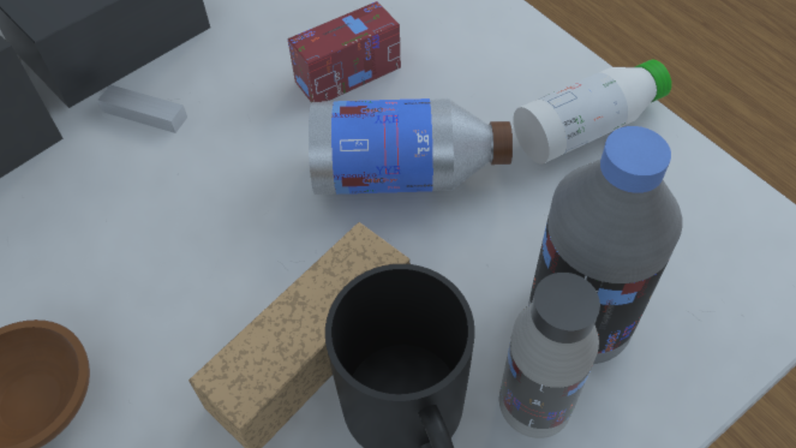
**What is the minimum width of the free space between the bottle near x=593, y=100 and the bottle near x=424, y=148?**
1.5 centimetres.

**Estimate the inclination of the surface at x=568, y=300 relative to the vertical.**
90°.

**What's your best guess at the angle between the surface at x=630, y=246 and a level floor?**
58°.

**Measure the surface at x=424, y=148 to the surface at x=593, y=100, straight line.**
13.2 centimetres.

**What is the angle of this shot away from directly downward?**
34°.

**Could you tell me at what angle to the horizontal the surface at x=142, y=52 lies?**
90°.

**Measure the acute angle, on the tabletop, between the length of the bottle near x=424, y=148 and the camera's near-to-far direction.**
89°.

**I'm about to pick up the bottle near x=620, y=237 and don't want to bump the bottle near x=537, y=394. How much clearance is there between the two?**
1.1 centimetres.

